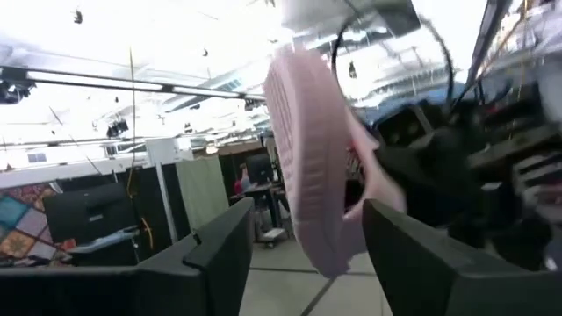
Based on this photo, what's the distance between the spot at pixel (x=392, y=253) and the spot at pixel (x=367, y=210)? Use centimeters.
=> ~2.0cm
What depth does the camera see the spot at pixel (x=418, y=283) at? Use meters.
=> Depth: 0.069m.
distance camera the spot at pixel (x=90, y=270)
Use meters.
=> Somewhere near 0.035m.
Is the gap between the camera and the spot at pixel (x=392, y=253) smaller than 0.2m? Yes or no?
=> Yes.
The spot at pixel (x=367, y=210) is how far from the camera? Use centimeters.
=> I'd say 9.9cm.
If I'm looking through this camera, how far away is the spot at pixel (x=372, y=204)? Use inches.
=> 3.9in.
